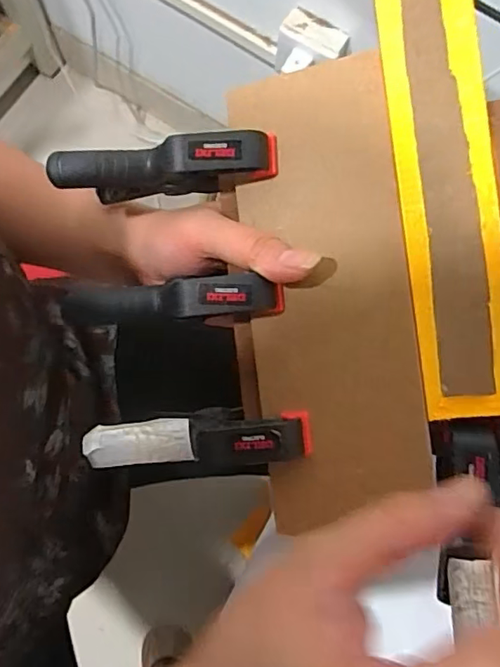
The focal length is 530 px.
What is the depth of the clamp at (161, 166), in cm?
26.7
